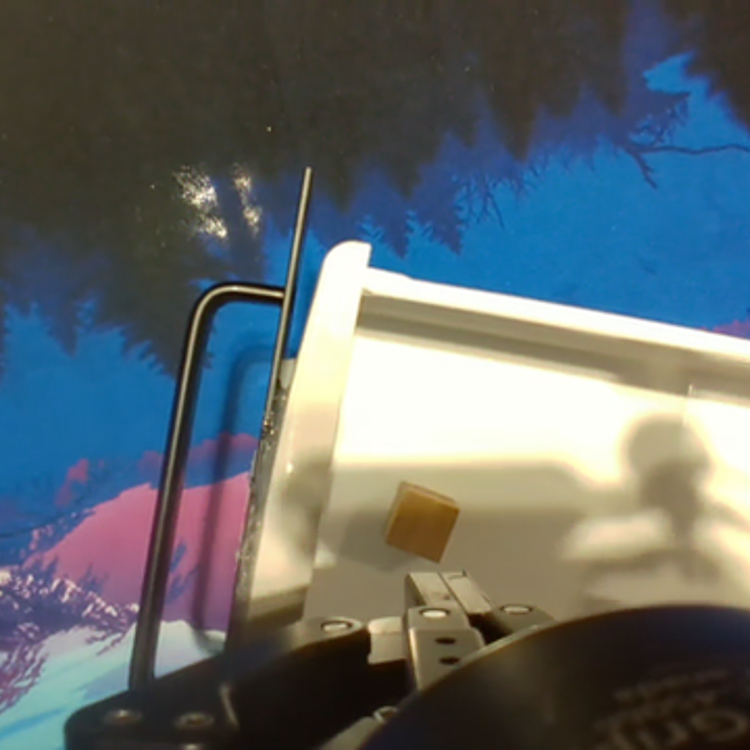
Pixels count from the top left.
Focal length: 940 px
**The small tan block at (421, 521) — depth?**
31.4 centimetres

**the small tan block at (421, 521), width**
2.1 centimetres

